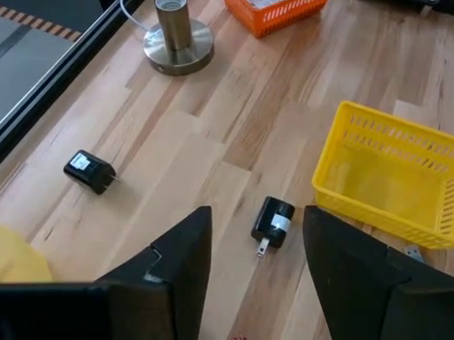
[request] does the gripper need to shift right to line up with the white sticker near 81,162
[reply] no
[request] For alignment with the small yellow bin near 402,178, would you move the gripper left or right?
[reply] right
[request] What distance along the pointing axis separates the jaws from the white sticker near 81,162 (centimetres)?
[reply] 22.1
[request] find the forward offset of the small yellow bin near 402,178 from the fingertips along the gripper's pointing direction
Measure in centimetres.
[reply] 24.1
